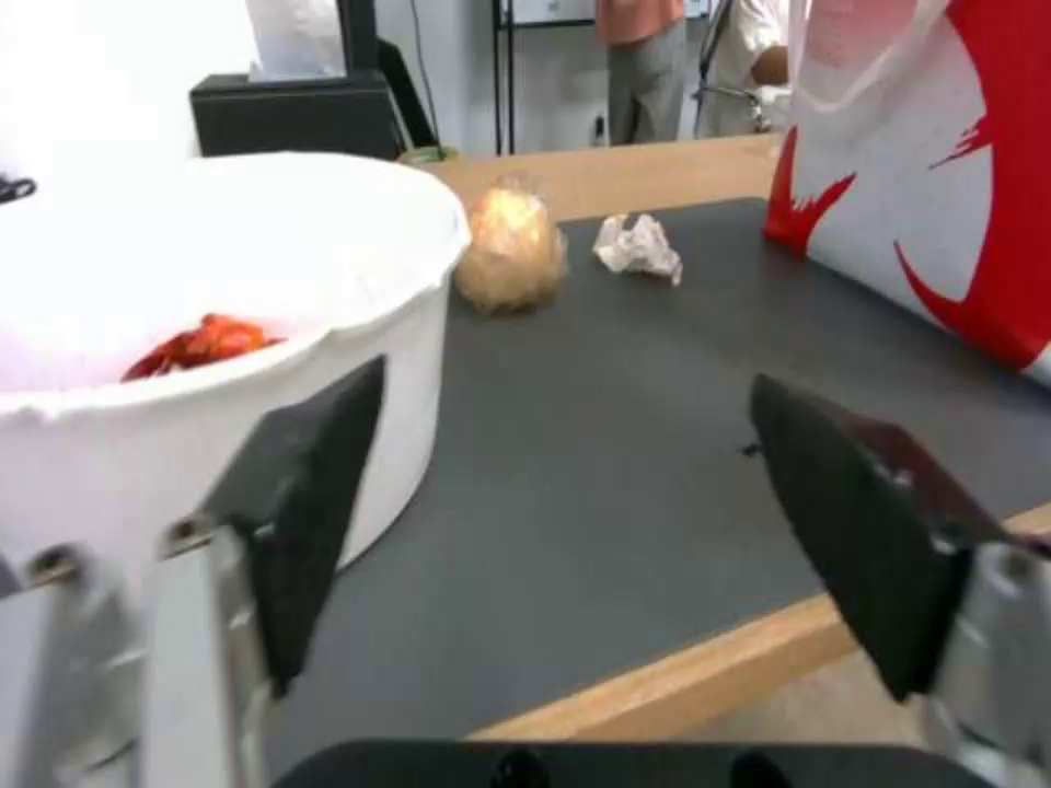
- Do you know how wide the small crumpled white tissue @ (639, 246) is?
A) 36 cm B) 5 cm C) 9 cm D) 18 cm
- B)
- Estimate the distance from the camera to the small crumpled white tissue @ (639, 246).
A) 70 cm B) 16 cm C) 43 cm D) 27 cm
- C)
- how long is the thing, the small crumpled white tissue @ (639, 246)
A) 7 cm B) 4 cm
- A)
